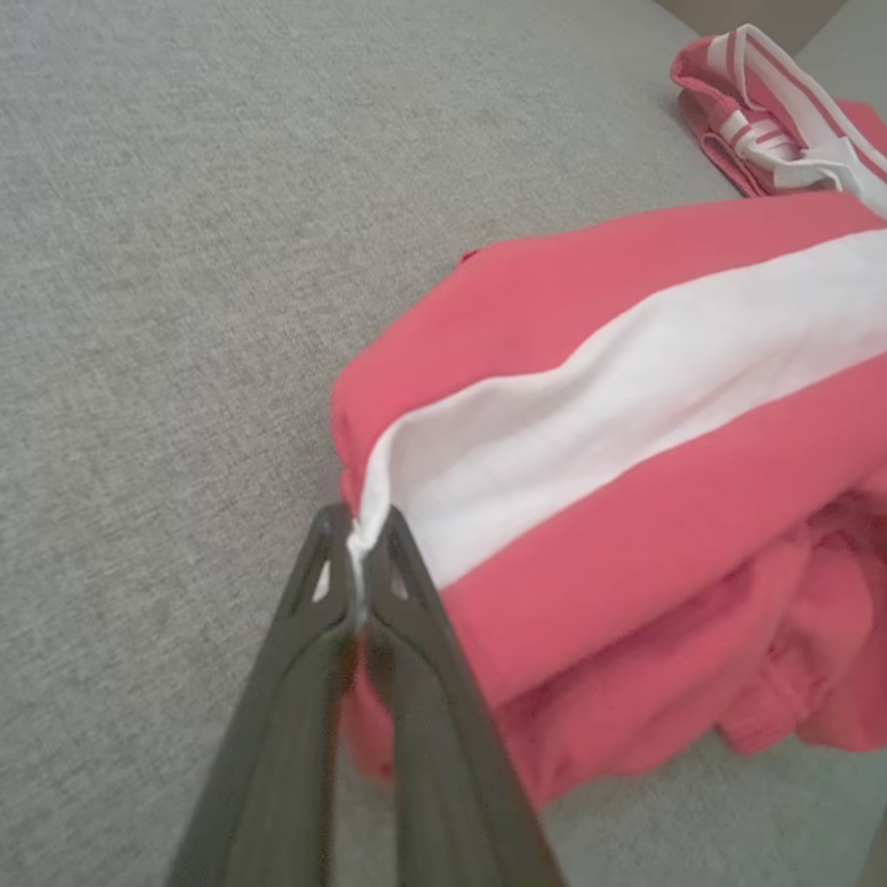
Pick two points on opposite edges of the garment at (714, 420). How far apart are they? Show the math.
Actual size ≈ 12.6 cm
Opposite edges: (680, 208), (768, 745)
Apparent size = √((768 - 680)² + (745 - 208)²) = 544 px
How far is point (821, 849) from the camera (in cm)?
16.5
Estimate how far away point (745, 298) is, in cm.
12.2
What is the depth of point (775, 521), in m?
0.098
